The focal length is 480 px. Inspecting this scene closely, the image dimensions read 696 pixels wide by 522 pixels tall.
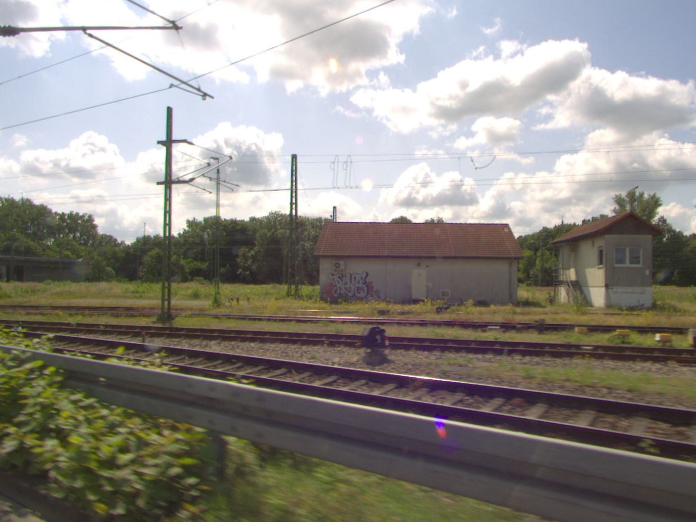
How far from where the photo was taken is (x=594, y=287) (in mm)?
32000

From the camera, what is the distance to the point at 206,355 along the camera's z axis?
11.2 m

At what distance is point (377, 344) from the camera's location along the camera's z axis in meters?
10.5

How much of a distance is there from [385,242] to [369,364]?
28.6 m

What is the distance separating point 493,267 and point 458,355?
85.5 ft

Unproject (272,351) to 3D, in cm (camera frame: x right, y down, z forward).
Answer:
(-189, 222, 1261)

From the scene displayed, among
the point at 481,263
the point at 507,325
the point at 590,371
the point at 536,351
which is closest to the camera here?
the point at 590,371

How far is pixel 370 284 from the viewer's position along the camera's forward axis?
37130 millimetres

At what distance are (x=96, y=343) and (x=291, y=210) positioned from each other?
30.5 meters

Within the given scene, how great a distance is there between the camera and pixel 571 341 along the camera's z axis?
1349 centimetres

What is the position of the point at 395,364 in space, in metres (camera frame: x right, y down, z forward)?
(1.02, 2.09, 10.11)

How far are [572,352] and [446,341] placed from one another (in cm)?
360

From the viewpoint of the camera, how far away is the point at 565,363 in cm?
1028

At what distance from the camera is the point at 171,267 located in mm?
21104

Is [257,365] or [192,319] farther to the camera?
[192,319]

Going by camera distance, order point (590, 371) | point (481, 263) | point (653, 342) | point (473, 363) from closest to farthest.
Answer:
point (590, 371) < point (473, 363) < point (653, 342) < point (481, 263)

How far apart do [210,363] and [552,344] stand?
8.47 metres

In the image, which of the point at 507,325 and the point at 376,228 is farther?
the point at 376,228

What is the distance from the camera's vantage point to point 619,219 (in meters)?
30.3

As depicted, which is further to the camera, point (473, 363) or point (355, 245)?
point (355, 245)

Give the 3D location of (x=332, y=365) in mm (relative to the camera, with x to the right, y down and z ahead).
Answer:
(-301, 2089, 10164)

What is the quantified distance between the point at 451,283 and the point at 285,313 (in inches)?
618

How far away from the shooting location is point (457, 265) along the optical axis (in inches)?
1439
